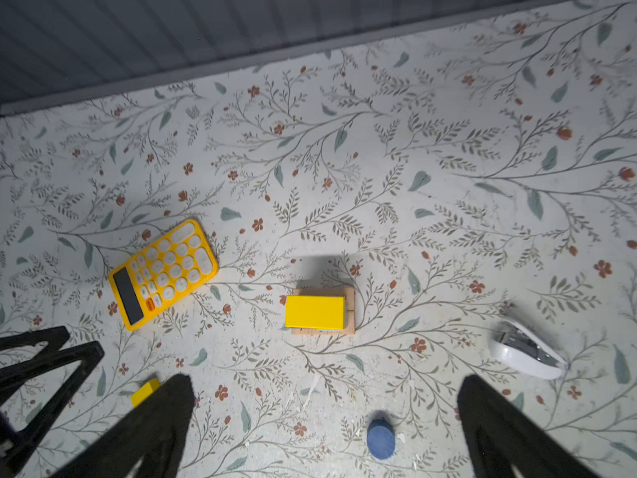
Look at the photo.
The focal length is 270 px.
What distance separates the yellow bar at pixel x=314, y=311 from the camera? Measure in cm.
~27.9 cm

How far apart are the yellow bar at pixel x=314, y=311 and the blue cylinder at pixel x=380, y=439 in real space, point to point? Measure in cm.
~14.4 cm

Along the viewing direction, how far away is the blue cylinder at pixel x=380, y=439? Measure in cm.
~28.6 cm

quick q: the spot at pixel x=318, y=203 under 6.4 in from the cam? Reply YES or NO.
NO

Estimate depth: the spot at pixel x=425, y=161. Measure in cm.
~34.1 cm

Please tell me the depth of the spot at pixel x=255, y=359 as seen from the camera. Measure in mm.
~343 mm

